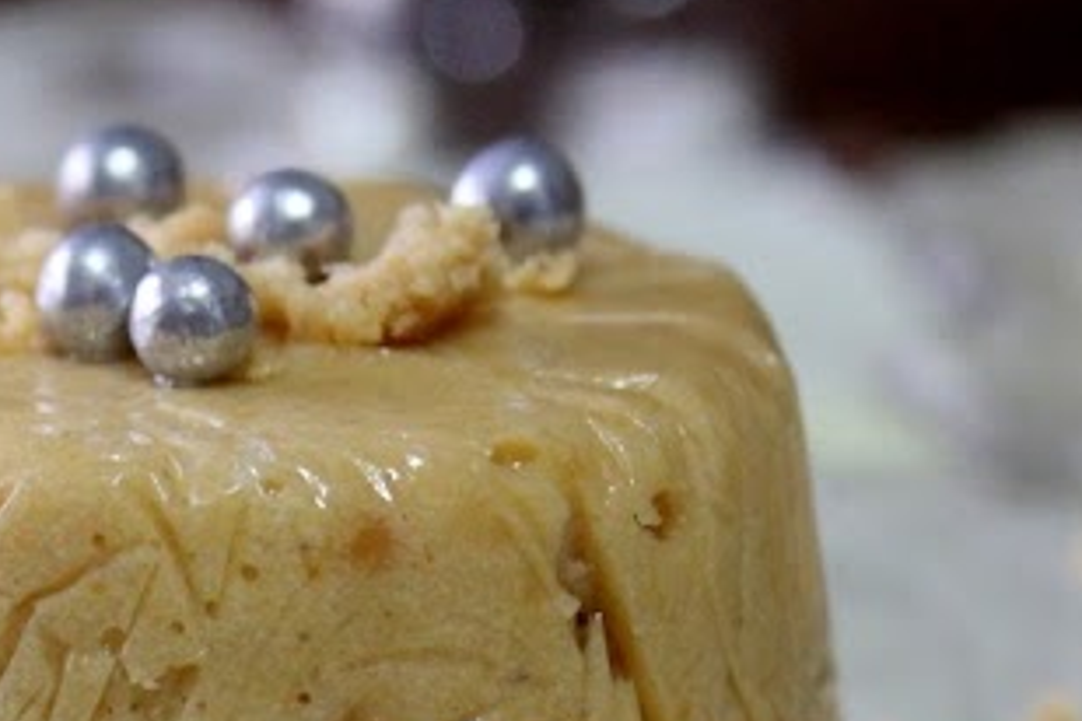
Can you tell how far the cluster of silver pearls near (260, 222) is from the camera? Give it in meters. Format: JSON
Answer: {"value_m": 0.322}
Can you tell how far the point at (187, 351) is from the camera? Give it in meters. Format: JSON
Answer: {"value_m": 0.306}
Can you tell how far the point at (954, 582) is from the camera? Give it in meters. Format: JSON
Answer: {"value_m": 0.383}
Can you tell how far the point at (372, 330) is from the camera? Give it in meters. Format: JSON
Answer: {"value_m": 0.315}
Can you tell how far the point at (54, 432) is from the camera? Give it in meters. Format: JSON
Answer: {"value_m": 0.301}
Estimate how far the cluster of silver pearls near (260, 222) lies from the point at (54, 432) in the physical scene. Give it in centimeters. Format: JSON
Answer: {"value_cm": 2.7}
